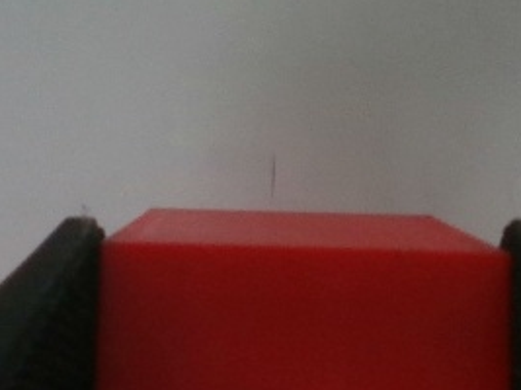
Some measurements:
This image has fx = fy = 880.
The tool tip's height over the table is 62 mm.
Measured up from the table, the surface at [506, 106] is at 0 mm.
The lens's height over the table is 182 mm.
